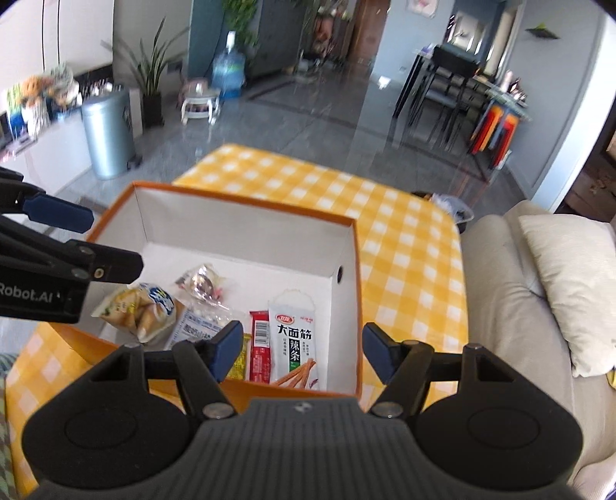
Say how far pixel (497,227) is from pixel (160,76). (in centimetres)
221.7 centimetres
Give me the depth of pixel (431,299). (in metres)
0.420 metres
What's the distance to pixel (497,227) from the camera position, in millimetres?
680 millimetres
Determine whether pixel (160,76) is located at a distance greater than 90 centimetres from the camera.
yes
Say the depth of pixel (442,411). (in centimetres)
5.3 centimetres
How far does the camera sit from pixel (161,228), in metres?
0.371 metres
